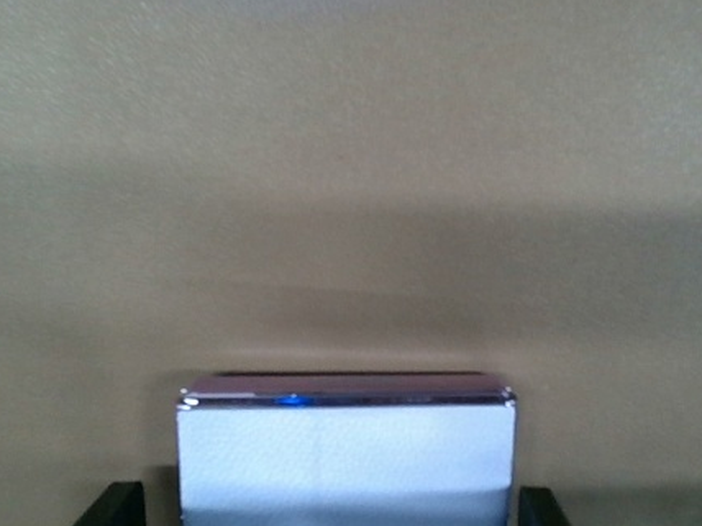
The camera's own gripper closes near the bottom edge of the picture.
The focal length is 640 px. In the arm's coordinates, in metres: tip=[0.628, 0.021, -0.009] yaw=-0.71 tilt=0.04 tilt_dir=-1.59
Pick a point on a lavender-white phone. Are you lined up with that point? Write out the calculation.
Lavender-white phone: pixel (343, 508)
Going straight down, the gripper lands at: (337, 502)
Gap right in the image ~ 0.002 m
Gap up in the image ~ 0.008 m
Image right, in the arm's axes = (cos(yaw), sin(yaw)) = (cos(-0.71), sin(-0.71)) = (0.758, -0.652)
Image up, in the arm's axes = (-sin(yaw), cos(yaw)) = (0.652, 0.758)
Move = gap right * image right + gap up * image up = 0.002 * (0.758, -0.652) + 0.008 * (0.652, 0.758) = (0.007, 0.005) m
New position = tip + move = (0.628, 0.021) + (0.007, 0.005) = (0.635, 0.026) m
Distance to move = sqrt(0.007**2 + 0.005**2) = 0.009 m
Lined up (within 0.02 m)? 0.009 < 0.02, so yes
